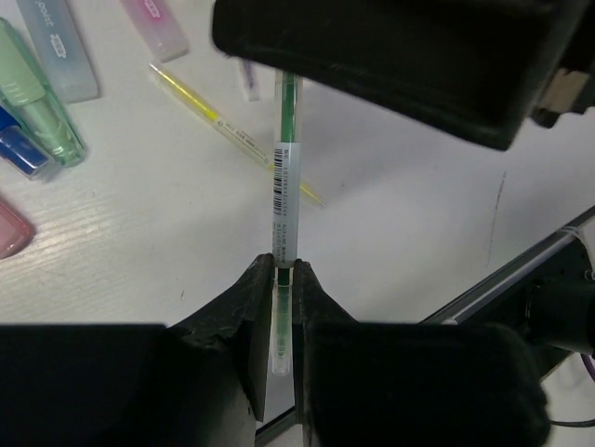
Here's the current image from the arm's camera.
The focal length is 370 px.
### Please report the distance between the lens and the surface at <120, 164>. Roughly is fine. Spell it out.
Twenty-three centimetres.

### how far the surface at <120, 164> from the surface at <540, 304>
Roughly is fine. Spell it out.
Thirty-eight centimetres.

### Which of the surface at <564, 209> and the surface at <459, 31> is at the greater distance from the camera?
The surface at <564, 209>.

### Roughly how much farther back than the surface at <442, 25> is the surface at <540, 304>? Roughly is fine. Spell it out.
Twenty-seven centimetres.

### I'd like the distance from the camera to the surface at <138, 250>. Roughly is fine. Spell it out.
Twenty-three centimetres.

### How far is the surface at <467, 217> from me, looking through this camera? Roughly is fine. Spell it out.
Thirty-five centimetres.

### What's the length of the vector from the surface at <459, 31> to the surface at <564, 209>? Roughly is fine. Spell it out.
Forty-three centimetres.

